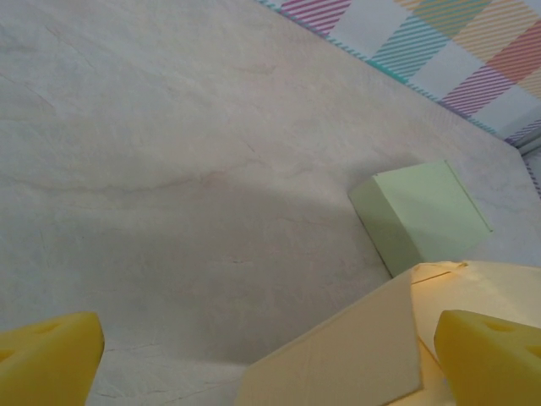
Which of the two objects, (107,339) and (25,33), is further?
(25,33)

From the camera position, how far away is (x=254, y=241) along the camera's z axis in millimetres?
271

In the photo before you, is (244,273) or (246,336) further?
(244,273)

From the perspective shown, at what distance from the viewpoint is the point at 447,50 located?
0.537m

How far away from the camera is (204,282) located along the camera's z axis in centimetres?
23.6

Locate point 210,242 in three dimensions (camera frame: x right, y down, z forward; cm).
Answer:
(-4.2, 2.9, 25.2)

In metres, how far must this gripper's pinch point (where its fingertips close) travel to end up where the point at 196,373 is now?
0.141

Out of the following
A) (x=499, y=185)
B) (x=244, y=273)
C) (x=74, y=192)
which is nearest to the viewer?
(x=74, y=192)

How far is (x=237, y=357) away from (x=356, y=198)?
0.198m

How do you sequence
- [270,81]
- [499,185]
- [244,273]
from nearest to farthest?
[244,273]
[270,81]
[499,185]

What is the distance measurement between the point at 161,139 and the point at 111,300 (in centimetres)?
13.4

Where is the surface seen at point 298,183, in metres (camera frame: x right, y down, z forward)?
(0.032, -0.020, 0.326)

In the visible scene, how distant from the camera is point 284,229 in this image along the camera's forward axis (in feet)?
0.957

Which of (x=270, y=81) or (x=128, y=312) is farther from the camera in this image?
(x=270, y=81)

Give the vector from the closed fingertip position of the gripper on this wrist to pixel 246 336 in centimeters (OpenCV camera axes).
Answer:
(-1.4, 5.8, 14.0)

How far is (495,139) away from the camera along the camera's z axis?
0.639 metres

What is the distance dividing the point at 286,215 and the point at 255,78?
0.167 m

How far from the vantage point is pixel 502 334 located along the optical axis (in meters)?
0.074

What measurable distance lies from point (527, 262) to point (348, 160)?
1.082 feet

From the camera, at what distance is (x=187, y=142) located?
284 mm

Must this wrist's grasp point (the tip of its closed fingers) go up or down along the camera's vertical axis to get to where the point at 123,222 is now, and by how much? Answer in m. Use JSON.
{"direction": "up", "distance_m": 0.023}

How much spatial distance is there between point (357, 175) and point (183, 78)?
8.32 inches

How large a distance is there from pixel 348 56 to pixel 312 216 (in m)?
0.311

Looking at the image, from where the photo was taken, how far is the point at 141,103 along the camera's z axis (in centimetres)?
28.0

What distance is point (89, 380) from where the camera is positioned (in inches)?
3.47

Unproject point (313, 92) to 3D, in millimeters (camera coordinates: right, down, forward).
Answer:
(59, -138, 410)

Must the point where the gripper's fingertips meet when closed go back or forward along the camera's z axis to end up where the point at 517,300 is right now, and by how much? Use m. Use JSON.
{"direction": "forward", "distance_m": 0.037}
